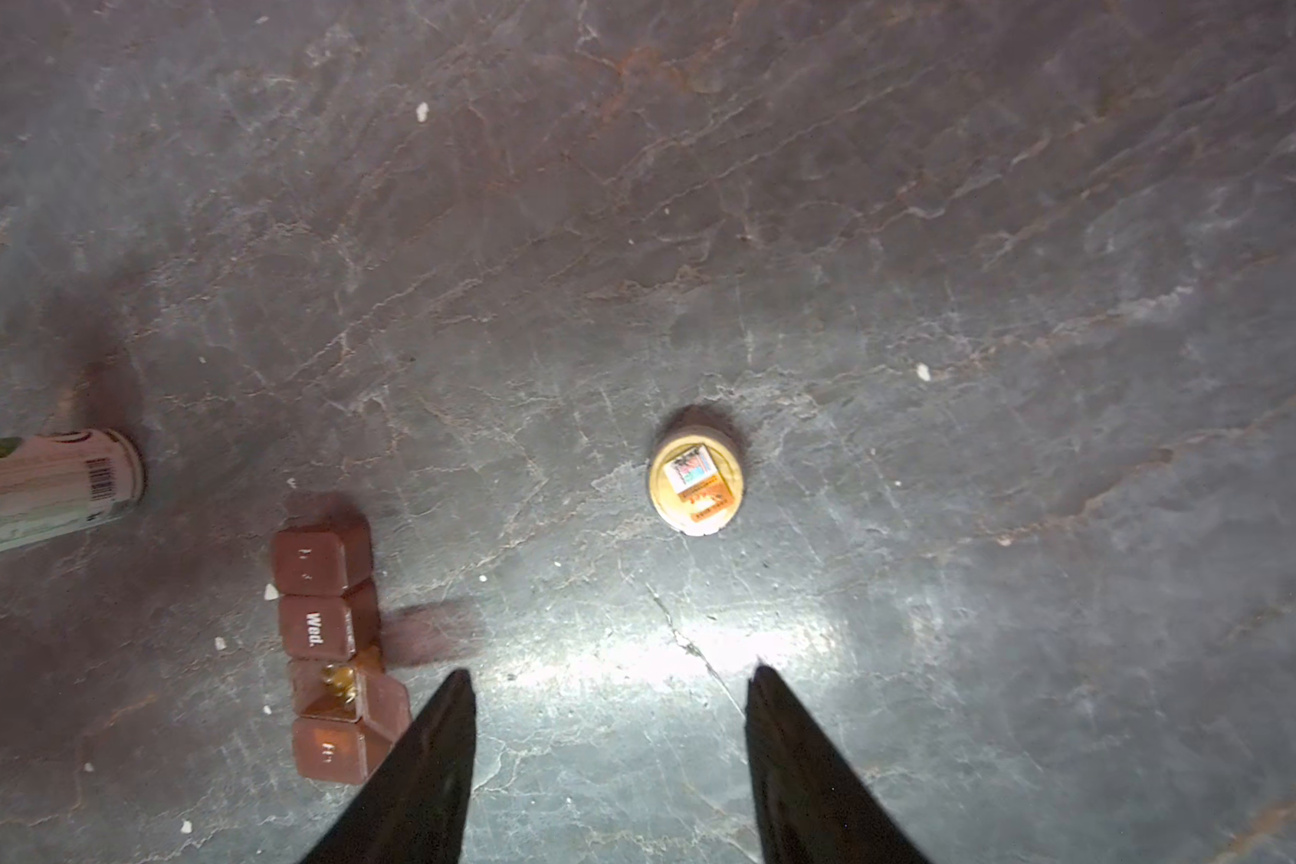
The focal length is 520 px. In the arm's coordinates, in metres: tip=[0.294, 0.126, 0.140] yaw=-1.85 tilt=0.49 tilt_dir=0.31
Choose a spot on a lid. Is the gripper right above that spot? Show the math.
Lid: at (698, 486)
Going straight down, the gripper lands at: (682, 523)
Offset right in the image ≈ 0.006 m
Offset up in the image ≈ 0.014 m
Image right, in the arm's axes = (cos(yaw), sin(yaw)) = (cos(-1.85), sin(-1.85)) = (-0.276, -0.961)
Image up, in the arm's axes = (-sin(yaw), cos(yaw)) = (0.961, -0.276)
Move = offset right × image right + offset up × image up = 0.006 × (-0.276, -0.961) + 0.014 × (0.961, -0.276) = (0.012, -0.010) m
Target = tip + move = (0.294, 0.126) + (0.012, -0.010) = (0.306, 0.116) m
Distance to move = √(0.012² + (-0.010)²) = 0.016 m
Lined up (within 0.02 m)? 0.016 < 0.02, so yes
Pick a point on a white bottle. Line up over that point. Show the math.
White bottle: at (8, 483)
Going straight down, the gripper lands at: (682, 523)
Offset right in the image ≈ -0.299 m
Offset up in the image ≈ 0.010 m
Image right, in the arm's axes = (cos(yaw), sin(yaw)) = (cos(-1.85), sin(-1.85)) = (-0.276, -0.961)
Image up, in the arm's axes = (-sin(yaw), cos(yaw)) = (0.961, -0.276)
Move = offset right × image right + offset up × image up = -0.299 × (-0.276, -0.961) + 0.010 × (0.961, -0.276) = (0.092, 0.285) m
Target = tip + move = (0.294, 0.126) + (0.092, 0.285) = (0.386, 0.411) m
Distance to move = √(0.092² + 0.285²) = 0.299 m
Already lined up (within 0.02 m)? 0.299 ≥ 0.02, so no
